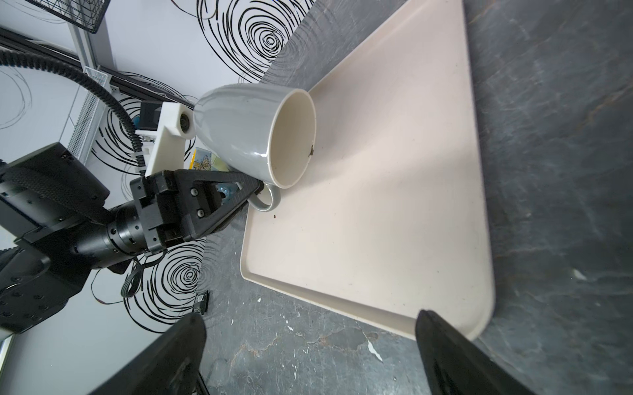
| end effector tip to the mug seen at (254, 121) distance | 13.8 cm |
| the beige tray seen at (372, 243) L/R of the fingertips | Right |
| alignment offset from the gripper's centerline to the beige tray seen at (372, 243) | 5.5 cm right, then 3.6 cm down |
